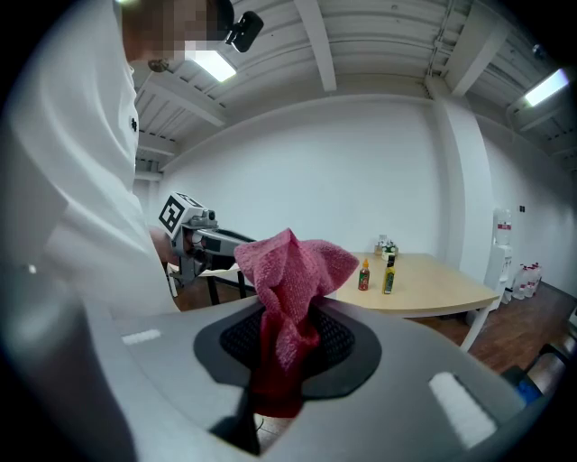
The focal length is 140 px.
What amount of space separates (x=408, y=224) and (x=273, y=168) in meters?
1.696

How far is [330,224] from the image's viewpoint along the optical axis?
146.8 centimetres

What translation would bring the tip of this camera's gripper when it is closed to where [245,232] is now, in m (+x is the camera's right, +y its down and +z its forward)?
(-0.619, -0.013, 1.771)

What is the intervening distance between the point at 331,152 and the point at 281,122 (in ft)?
2.689

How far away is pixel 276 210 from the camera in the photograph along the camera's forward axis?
1683 mm

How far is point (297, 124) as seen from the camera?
4.852 feet

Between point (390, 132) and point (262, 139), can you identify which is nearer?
point (390, 132)

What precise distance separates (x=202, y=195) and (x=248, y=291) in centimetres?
183.9

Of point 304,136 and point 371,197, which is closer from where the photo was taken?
point 371,197

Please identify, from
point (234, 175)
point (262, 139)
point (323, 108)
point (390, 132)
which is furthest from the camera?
point (234, 175)

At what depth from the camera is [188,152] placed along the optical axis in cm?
229.0

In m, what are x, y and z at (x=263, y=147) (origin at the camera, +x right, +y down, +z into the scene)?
(-0.354, -1.110, 1.669)

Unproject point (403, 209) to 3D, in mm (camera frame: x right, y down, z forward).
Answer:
(1185, -206, 1178)

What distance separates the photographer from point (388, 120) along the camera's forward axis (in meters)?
1.102

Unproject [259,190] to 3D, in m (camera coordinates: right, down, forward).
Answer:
(-0.406, -0.512, 1.744)

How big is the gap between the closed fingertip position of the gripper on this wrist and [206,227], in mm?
198

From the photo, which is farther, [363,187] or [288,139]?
[288,139]

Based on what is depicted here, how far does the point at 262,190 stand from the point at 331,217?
93.2 centimetres

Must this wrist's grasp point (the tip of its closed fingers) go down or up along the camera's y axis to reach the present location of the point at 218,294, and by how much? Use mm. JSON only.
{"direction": "down", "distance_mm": 958}

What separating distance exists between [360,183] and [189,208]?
1.514m

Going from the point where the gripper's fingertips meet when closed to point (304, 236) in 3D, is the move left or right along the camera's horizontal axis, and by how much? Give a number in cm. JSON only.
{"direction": "right", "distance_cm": 17.5}

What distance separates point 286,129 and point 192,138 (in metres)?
2.108

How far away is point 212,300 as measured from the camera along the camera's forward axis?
3.821 feet

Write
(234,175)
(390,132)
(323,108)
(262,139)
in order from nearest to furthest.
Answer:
(390,132) < (323,108) < (262,139) < (234,175)

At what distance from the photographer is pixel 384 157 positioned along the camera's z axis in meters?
1.190

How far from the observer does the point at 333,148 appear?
1.374m

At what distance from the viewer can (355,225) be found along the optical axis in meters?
1.374
